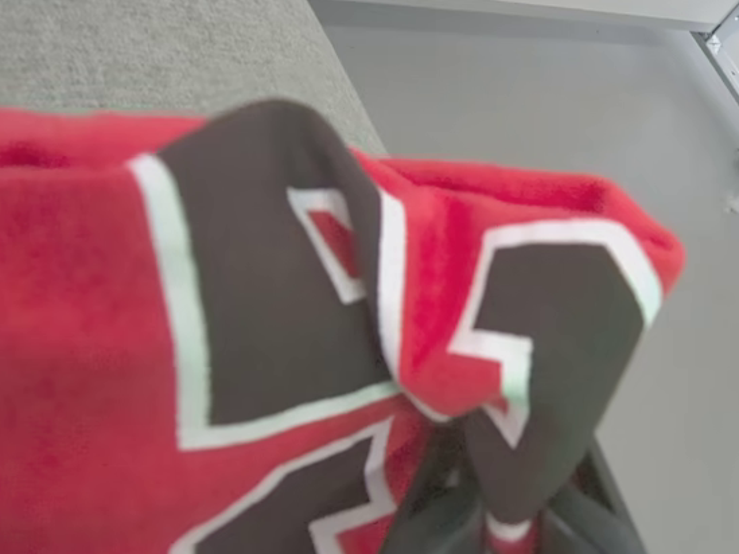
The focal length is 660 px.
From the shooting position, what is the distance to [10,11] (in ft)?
0.716

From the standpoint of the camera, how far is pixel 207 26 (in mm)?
255

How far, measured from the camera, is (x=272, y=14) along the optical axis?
280 mm

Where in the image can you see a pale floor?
(699, 391)

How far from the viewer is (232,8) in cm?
26.9

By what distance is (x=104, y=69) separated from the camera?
220mm
